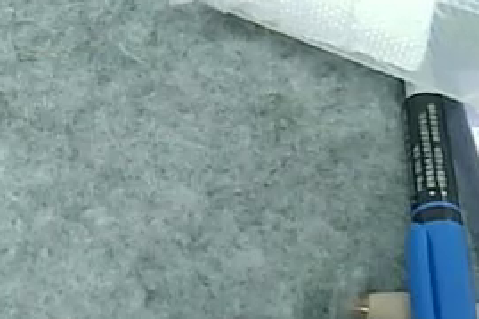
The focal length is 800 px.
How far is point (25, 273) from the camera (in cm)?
19.2
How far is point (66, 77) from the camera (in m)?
0.225
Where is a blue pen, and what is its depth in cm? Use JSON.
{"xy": [440, 286], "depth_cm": 17.4}
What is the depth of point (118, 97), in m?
0.220
